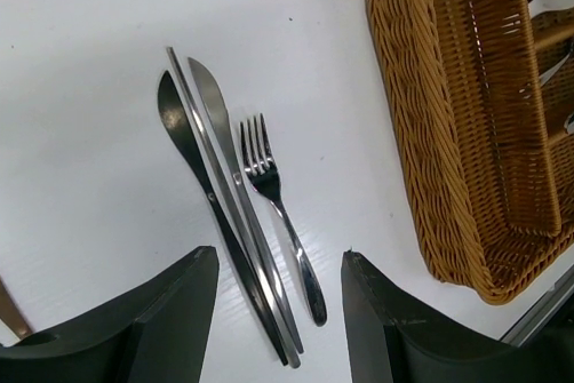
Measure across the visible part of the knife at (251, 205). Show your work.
Real size ~ 20.7 cm
Edges: (198, 62), (301, 341)
Apparent size = sqrt((301 - 198)**2 + (341 - 62)**2) = 297 px
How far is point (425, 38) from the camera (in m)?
0.295
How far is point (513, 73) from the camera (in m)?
0.384
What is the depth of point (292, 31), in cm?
31.0
